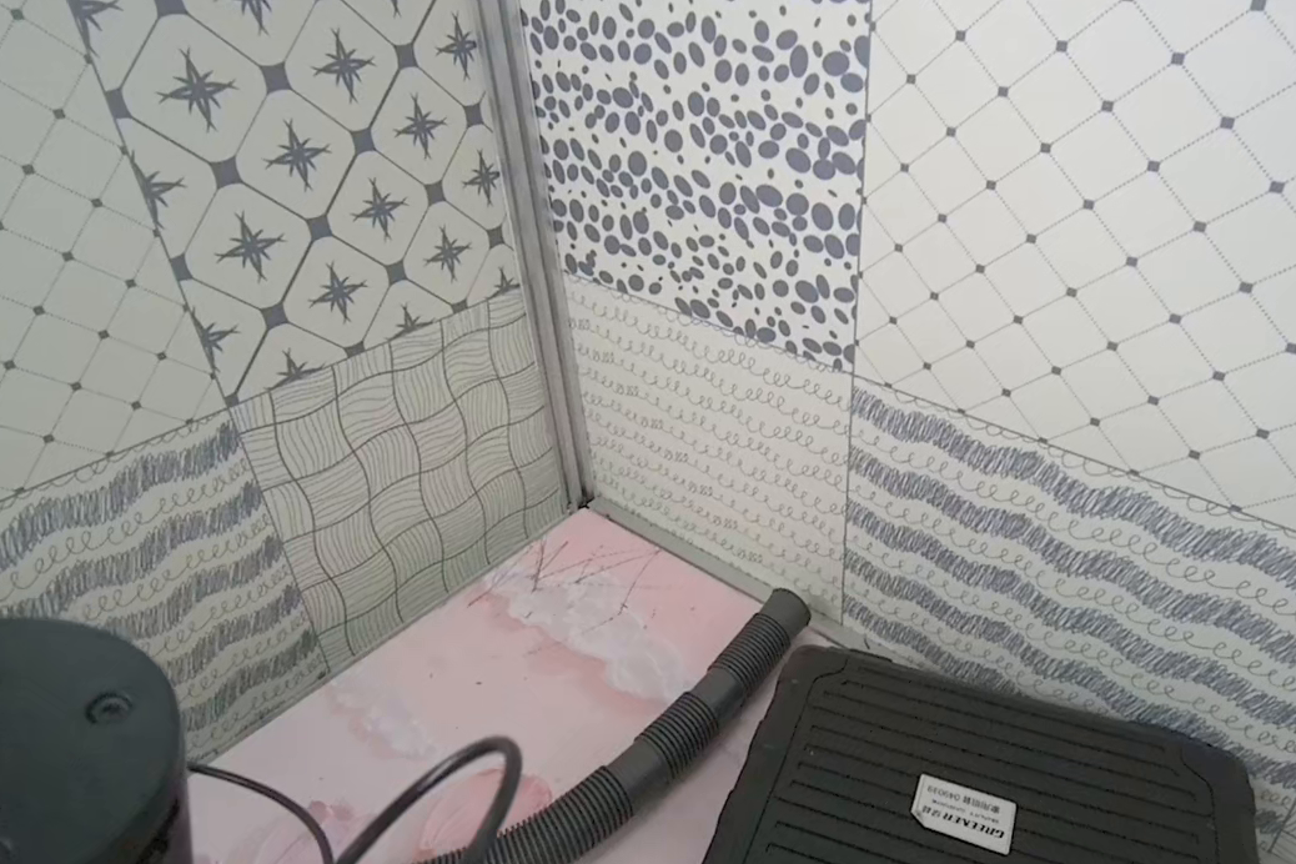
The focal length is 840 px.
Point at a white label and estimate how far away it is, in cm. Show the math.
Position in the image: (965, 813)
Opposite edges: (912, 797), (1011, 829)
Size in pixels = sqrt((1011 - 912)^2 + (829 - 797)^2) = 104 px
Physical size ≈ 7.1 cm
Depth = focal length * physical size / size in pixels = 840 * 7.1 / 104 = 57.3 cm
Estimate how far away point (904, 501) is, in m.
0.751
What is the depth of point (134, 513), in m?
0.677
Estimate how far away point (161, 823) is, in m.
0.143
